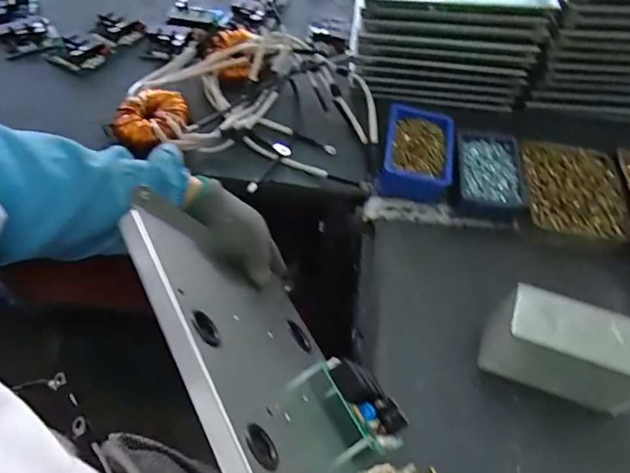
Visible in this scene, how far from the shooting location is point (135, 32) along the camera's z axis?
3.064ft

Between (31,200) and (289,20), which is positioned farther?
(289,20)

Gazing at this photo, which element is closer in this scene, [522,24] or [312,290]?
[522,24]

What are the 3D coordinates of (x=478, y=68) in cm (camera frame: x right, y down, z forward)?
(27.6, -28.5, 84.2)

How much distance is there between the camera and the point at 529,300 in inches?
20.72

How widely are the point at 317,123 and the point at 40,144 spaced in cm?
53.4

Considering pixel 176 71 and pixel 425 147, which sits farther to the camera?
pixel 176 71

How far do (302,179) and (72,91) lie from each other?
19.23 inches

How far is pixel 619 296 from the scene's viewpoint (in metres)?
0.669

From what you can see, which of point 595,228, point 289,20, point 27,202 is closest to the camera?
point 27,202

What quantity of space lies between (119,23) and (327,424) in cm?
83.7

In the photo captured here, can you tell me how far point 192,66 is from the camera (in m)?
0.853

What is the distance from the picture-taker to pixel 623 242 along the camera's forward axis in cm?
69.7

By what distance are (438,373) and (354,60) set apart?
52.4 centimetres

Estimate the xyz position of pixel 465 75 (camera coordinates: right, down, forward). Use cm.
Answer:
(25.9, -27.7, 85.6)

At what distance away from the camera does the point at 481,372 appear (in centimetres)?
60.9

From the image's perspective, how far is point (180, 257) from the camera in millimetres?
438

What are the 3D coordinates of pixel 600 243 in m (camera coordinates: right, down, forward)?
(0.396, 0.010, 0.690)

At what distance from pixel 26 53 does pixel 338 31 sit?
58.4 cm

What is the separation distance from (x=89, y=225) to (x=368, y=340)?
37.3 cm

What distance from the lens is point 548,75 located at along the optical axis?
0.839 metres

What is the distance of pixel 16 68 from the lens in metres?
0.909

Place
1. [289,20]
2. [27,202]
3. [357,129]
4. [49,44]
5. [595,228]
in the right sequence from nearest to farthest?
1. [27,202]
2. [595,228]
3. [357,129]
4. [49,44]
5. [289,20]
